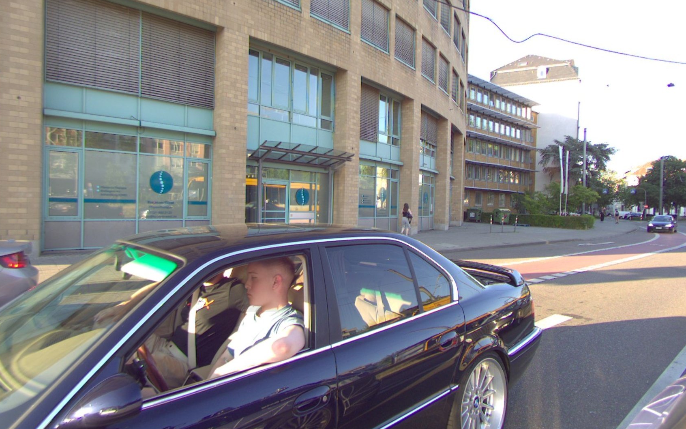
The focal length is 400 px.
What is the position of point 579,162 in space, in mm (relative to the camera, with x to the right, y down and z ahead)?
(30840, -6511, 53301)

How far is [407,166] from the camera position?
826 inches

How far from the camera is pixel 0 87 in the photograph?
9.30 metres

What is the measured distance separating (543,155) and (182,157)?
201 ft

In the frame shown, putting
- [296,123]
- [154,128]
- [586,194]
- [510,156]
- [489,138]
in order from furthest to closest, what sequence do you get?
[510,156], [489,138], [586,194], [296,123], [154,128]

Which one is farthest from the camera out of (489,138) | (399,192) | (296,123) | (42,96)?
(489,138)

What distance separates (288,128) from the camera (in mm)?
15288

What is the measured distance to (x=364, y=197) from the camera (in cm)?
1872

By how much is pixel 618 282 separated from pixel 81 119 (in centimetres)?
1388

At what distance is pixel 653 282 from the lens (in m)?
9.01

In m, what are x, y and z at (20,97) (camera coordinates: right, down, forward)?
(-7.81, -2.73, 9.53)

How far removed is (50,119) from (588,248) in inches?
789

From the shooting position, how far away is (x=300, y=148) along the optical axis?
15.7 meters

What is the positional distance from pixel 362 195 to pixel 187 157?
27.7ft

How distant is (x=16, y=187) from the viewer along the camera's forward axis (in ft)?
31.3

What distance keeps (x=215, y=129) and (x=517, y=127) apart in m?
52.2

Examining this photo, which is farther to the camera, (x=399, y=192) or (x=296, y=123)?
(x=399, y=192)

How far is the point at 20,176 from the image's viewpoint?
31.4 ft

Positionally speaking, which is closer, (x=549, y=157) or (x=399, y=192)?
(x=399, y=192)

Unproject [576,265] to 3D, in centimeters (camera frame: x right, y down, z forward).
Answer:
(669, 140, 1172)

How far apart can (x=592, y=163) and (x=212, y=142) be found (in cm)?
5370

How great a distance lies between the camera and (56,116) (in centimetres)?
1055

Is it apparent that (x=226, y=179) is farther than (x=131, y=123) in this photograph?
Yes
